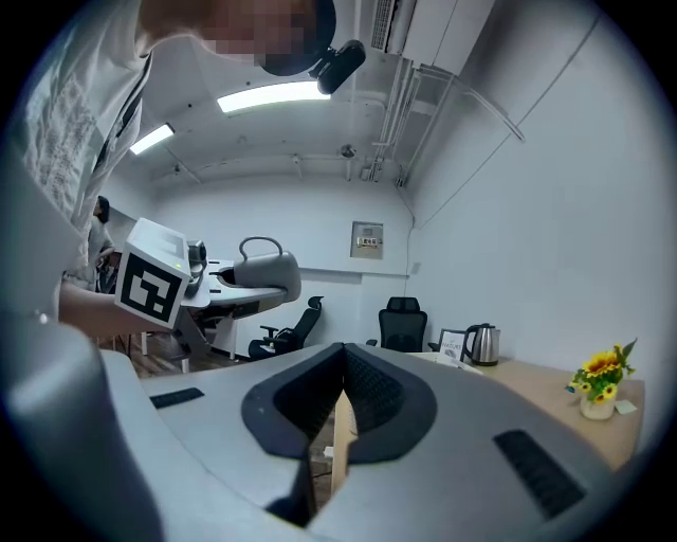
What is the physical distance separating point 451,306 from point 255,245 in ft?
8.831

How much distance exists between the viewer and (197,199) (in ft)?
8.331

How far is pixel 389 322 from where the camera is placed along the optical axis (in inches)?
65.92

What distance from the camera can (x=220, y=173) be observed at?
2.395 m

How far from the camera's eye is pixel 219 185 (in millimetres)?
2559

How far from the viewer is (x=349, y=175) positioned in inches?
93.20

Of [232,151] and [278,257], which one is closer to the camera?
[278,257]

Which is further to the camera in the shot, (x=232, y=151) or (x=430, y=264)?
(x=232, y=151)

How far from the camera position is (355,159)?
207.8cm

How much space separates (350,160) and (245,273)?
244.6 centimetres

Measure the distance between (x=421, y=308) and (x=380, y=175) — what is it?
210.6cm

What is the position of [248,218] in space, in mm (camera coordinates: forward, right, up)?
(2402, -1543, 801)

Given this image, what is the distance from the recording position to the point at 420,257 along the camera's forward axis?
80.16 inches

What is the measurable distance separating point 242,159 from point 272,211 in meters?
1.048

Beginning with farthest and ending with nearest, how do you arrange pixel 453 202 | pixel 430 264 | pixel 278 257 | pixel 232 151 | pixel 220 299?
pixel 232 151 > pixel 430 264 > pixel 453 202 > pixel 278 257 > pixel 220 299

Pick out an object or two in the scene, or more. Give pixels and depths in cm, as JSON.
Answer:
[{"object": "kettle", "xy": [481, 344], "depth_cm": 65.2}]

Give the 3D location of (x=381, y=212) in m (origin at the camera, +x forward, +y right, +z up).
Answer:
(2.356, 0.630, 0.836)

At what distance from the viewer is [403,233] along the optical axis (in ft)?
7.476
